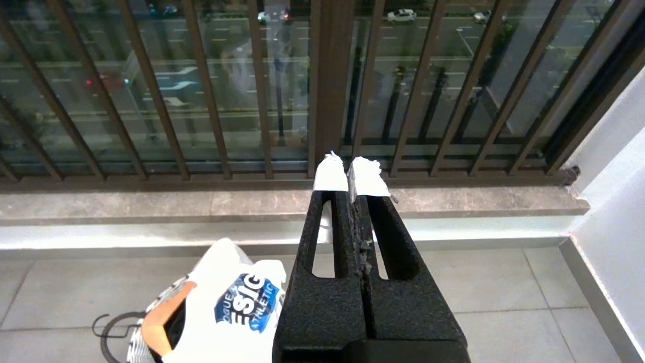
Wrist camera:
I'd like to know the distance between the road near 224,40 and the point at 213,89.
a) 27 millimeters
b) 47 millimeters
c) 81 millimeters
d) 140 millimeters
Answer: d
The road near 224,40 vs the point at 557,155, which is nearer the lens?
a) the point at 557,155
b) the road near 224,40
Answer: b
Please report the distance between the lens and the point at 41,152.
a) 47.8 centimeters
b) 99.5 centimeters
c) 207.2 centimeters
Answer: b
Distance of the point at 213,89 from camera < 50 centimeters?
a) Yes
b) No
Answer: b
